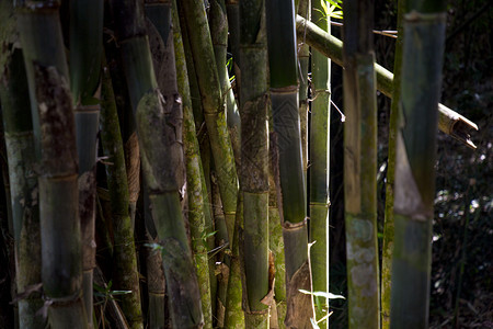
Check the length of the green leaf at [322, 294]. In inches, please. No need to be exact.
5 inches.
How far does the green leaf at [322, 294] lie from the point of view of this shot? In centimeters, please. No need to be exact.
245 centimeters.
